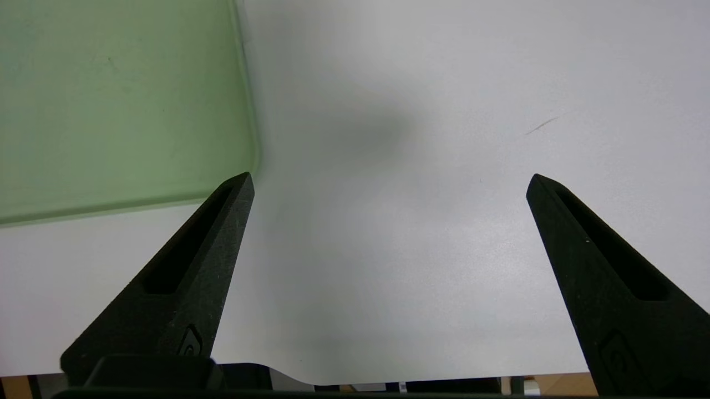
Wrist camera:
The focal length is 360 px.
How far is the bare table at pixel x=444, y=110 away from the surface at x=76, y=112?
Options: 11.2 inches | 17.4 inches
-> 11.2 inches
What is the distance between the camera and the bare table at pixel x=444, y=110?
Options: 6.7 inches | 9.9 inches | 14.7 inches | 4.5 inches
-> 9.9 inches
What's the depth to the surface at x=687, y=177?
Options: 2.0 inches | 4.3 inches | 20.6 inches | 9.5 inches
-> 9.5 inches
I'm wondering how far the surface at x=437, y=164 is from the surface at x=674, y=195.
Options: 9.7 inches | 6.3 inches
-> 6.3 inches
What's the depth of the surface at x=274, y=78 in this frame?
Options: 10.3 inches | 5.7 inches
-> 10.3 inches
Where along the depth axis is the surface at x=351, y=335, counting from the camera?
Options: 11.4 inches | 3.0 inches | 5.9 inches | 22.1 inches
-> 11.4 inches
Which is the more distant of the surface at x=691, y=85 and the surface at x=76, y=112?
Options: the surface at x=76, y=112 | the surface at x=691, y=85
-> the surface at x=76, y=112
